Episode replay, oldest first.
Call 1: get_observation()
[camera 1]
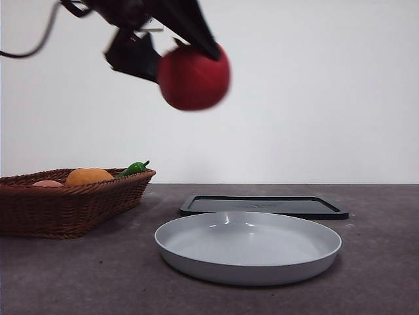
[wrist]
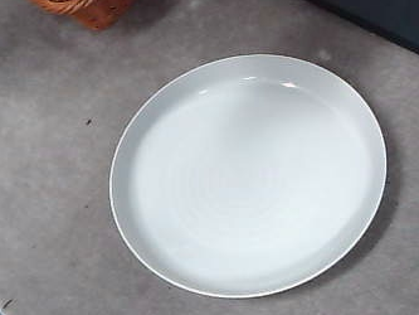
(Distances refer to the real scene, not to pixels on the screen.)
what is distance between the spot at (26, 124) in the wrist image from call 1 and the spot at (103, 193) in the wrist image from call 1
10.6 centimetres
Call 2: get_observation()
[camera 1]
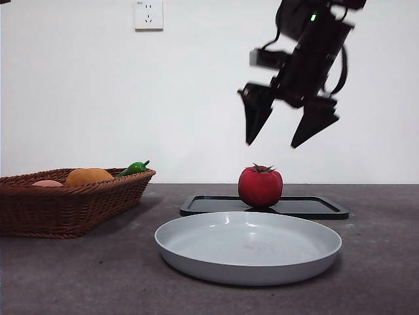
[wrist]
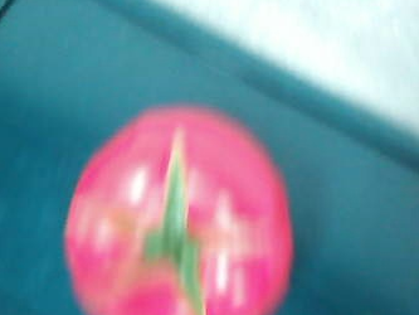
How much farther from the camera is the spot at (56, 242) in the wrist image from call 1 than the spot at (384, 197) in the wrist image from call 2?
16.7 centimetres
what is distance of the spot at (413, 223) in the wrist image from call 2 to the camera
23.8 centimetres
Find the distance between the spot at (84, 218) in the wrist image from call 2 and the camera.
17.1 centimetres
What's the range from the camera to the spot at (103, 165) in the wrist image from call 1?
43.3 centimetres
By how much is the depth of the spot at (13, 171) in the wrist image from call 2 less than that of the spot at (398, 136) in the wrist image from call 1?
16.1 centimetres
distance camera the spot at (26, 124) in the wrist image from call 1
47.1 centimetres
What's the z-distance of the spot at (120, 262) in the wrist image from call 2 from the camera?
16.7 centimetres
